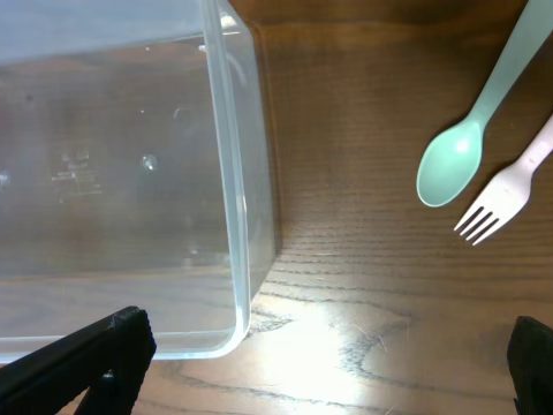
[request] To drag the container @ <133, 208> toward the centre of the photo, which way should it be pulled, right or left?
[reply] right
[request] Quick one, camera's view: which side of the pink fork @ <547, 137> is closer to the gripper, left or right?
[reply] left
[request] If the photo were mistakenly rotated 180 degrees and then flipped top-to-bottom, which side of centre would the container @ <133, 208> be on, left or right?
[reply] right
